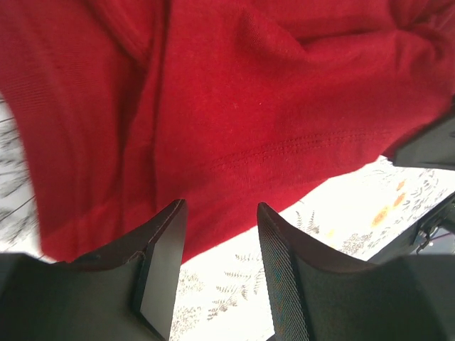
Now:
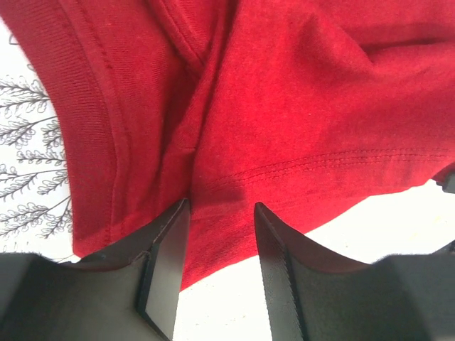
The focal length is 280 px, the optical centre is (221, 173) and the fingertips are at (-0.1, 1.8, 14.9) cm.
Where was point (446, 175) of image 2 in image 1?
[393, 150]
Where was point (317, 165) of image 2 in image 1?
[275, 153]
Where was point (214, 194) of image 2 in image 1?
[179, 186]
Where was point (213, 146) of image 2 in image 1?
[170, 138]
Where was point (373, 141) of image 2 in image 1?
[325, 125]
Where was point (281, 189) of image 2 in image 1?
[243, 177]
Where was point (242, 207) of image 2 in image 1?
[209, 197]
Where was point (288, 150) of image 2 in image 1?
[245, 140]
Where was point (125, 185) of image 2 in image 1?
[86, 180]
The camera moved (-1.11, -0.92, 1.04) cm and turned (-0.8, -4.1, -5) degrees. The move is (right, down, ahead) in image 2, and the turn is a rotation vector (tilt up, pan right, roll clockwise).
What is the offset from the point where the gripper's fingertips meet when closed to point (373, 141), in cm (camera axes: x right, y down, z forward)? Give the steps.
Match in image 1: (325, 125)
Lens distortion: too large to triangulate
Depth by eye ≈ 16.9 cm
Right of the camera = (x − centre x) × depth ÷ focal length = (373 − 221) × 16.9 ÷ 280 = 9.2 cm
Down from the camera = (y − centre y) × depth ÷ focal length = (141 − 173) × 16.9 ÷ 280 = -1.9 cm
From the fingertips = (right, down, depth) − fingertips = (9.2, -1.9, 16.9) − (-0.1, 1.8, 14.9) = (9.3, -3.7, 2.0) cm
Would closing now pinch that exact spot? no
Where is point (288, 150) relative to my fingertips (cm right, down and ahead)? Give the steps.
Match in image 1: (245, 140)
Lens distortion: small, but the parallax is too slight for a reliable depth
Depth by eye ≈ 15.7 cm
Right of the camera = (x − centre x) × depth ÷ focal length = (288 − 221) × 15.7 ÷ 280 = 3.8 cm
Down from the camera = (y − centre y) × depth ÷ focal length = (150 − 173) × 15.7 ÷ 280 = -1.3 cm
From the fingertips = (right, down, depth) − fingertips = (3.8, -1.3, 15.7) − (-0.1, 1.8, 14.9) = (3.9, -3.1, 0.8) cm
Would closing now pinch that exact spot? no
